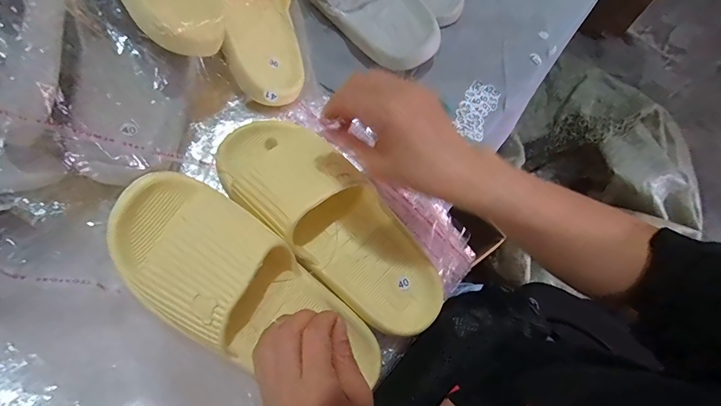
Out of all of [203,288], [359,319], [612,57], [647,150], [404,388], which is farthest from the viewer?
[612,57]

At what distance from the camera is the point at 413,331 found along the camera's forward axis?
1.130 feet

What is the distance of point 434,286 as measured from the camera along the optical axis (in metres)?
0.356

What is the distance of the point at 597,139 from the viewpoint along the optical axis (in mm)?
894

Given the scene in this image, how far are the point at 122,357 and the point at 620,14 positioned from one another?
176.3 centimetres

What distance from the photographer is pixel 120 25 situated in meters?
0.312

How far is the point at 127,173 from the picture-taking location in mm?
303

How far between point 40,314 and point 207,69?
257mm

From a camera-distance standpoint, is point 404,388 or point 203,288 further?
point 404,388

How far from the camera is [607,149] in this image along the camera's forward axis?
0.890 meters

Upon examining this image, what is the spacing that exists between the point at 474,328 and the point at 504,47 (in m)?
0.354

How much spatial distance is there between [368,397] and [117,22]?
35.7cm

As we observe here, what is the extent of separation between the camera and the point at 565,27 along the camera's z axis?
19.53 inches

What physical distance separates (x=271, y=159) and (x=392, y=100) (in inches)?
5.46

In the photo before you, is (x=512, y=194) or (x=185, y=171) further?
(x=185, y=171)

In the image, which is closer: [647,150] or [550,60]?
[550,60]

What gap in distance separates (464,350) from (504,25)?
1.366 ft

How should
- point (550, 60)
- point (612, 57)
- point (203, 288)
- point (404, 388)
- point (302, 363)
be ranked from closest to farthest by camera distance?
point (302, 363) → point (203, 288) → point (404, 388) → point (550, 60) → point (612, 57)

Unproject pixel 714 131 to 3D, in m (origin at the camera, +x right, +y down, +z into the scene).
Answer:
(1.197, -0.241, 1.263)

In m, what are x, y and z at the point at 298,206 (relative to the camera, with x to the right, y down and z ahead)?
(-0.051, 0.003, 0.310)

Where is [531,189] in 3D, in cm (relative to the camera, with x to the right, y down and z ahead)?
(13.1, -1.1, 28.7)

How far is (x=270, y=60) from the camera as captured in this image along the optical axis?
1.317ft

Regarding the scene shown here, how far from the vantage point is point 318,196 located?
31.4cm
